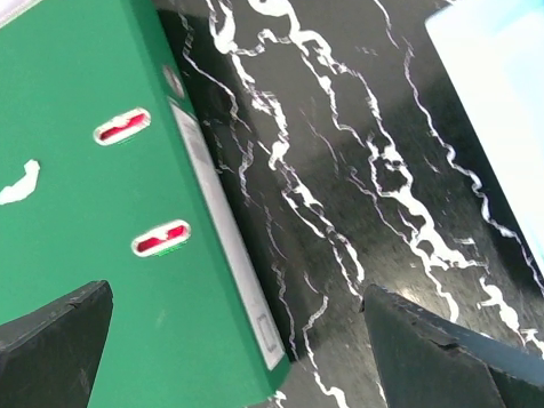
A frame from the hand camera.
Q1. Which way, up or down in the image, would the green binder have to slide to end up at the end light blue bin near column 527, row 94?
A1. Up

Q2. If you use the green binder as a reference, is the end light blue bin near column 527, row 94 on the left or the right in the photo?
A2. Right

